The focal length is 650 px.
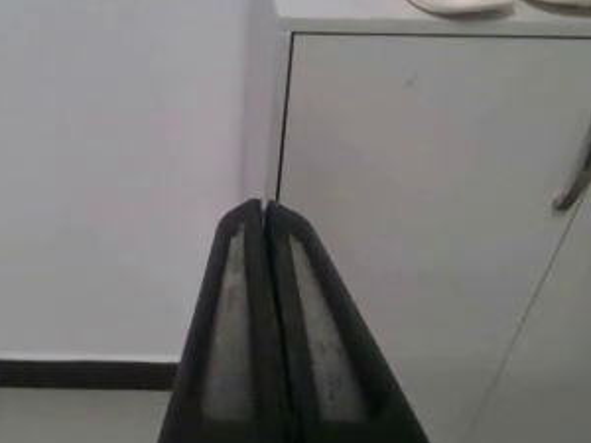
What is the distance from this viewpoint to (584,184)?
488 millimetres

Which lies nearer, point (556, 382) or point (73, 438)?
point (556, 382)

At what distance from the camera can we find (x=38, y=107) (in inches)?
26.74

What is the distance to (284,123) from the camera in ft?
1.41

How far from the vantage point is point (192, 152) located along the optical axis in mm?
736

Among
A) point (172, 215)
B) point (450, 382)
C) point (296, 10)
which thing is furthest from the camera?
point (172, 215)

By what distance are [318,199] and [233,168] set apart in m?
0.30

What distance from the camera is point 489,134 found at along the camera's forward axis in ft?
1.52

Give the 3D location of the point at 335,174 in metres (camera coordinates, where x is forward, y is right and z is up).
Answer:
(0.460, 0.026, 0.033)

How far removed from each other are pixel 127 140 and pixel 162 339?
1.113 ft

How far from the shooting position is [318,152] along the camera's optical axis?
1.466 feet

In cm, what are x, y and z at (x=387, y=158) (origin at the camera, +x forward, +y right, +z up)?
(45.9, 6.0, 4.3)

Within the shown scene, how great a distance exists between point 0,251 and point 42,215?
8.4cm

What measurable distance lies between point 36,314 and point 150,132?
34.2 centimetres

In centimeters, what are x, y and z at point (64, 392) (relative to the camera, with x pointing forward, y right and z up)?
(94.9, -36.1, -26.6)

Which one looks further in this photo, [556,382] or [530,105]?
[556,382]

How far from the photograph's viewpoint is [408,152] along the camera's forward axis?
0.46 meters

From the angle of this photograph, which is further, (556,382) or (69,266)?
(69,266)

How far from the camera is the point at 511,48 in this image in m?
0.42

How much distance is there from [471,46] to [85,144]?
45.6cm

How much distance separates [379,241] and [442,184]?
6.4 cm

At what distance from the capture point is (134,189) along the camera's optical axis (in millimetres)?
756

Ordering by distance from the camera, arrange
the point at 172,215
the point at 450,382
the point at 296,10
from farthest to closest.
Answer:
the point at 172,215 → the point at 450,382 → the point at 296,10
